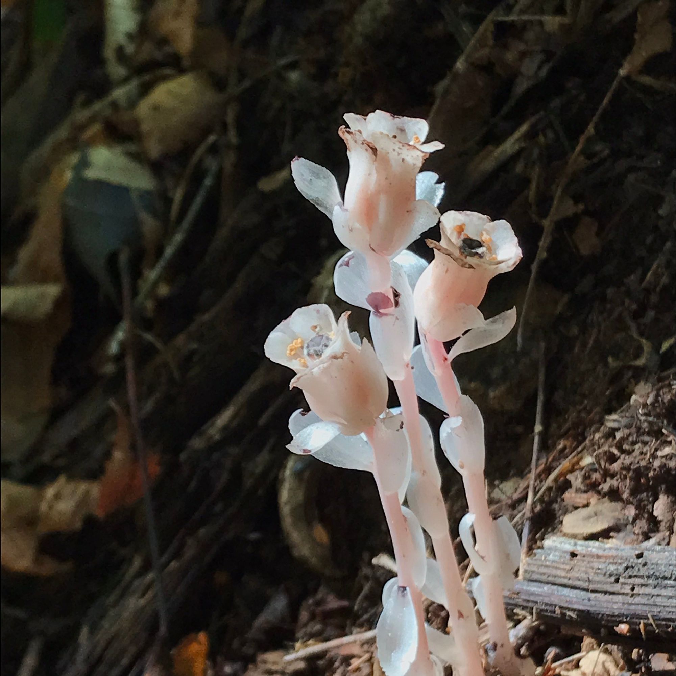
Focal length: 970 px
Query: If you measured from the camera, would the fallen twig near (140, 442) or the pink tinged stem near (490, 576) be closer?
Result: Should be the pink tinged stem.
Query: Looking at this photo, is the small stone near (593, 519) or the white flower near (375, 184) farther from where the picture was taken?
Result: I think the small stone.
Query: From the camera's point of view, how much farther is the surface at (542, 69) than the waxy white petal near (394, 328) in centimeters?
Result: 4.8 cm, approximately.
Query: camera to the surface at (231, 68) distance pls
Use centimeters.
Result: It's 20.2 cm away.
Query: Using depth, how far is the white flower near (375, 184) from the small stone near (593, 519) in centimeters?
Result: It's about 6.4 cm.
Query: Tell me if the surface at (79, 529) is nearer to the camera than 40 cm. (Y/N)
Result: Y
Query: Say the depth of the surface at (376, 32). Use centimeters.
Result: Around 17.7 cm.
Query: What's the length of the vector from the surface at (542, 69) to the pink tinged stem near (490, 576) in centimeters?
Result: I'd say 8.6 cm.
